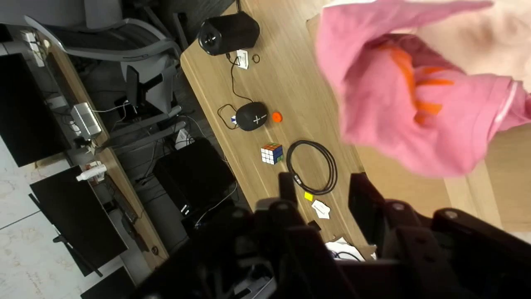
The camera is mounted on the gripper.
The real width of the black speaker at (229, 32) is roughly 10.8 cm.
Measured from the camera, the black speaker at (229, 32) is 91.9 cm away.
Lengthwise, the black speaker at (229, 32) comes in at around 20.1 cm.
